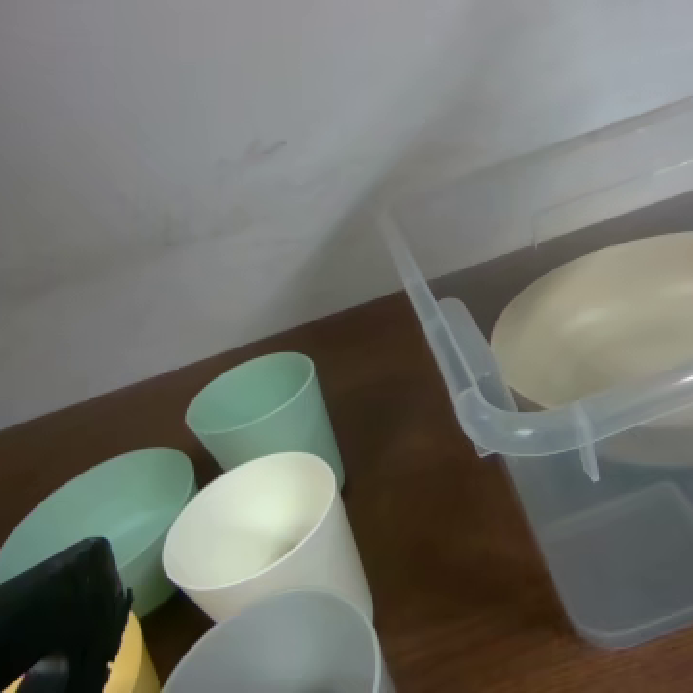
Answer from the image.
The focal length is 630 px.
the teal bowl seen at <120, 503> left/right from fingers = Left: 0.20 metres
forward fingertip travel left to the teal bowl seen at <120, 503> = 0.26 metres
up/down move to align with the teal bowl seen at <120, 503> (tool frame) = Down: 0.20 metres
